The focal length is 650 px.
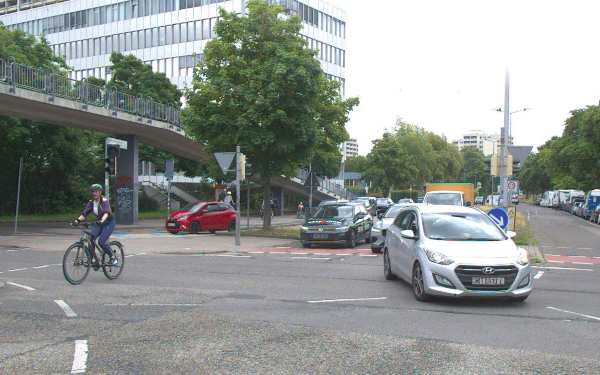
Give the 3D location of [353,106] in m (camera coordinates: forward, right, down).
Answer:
(28.68, 2.33, -3.36)

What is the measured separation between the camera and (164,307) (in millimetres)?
9337

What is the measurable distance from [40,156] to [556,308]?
3246 centimetres

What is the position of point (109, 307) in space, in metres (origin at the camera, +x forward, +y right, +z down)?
(9.31, -2.69, 1.62)

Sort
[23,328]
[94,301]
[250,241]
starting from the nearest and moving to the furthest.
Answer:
[23,328]
[94,301]
[250,241]

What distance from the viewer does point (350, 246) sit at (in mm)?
21932

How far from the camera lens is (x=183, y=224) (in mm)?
29220

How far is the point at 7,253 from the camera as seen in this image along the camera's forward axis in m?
19.0

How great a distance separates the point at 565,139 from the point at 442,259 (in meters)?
66.2

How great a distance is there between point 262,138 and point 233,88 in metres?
2.07

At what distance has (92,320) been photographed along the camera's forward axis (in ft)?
27.0

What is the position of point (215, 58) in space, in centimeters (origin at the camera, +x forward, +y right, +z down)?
(2622, -335, -489)

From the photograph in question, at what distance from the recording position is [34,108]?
2797cm

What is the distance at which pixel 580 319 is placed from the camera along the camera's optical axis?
8.86 metres

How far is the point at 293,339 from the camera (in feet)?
24.0

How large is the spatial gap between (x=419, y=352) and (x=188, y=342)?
2457 millimetres

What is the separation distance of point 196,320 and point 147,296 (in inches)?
93.9

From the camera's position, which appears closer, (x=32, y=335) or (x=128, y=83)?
(x=32, y=335)

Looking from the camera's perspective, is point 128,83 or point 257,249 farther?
point 128,83

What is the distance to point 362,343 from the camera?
23.1ft

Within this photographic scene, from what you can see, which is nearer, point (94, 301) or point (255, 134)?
point (94, 301)

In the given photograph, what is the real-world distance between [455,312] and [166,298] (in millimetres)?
4440

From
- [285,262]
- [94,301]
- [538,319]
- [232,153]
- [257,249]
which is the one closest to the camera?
[538,319]
